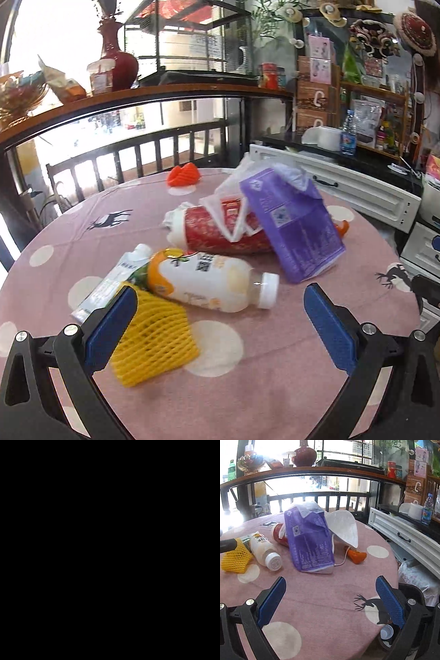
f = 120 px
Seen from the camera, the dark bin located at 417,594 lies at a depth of 38.4cm.
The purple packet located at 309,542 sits 24.9cm from the camera.
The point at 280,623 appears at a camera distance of 15.4cm.
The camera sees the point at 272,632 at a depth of 13.9cm.
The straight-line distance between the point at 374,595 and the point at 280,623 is 18.0cm.
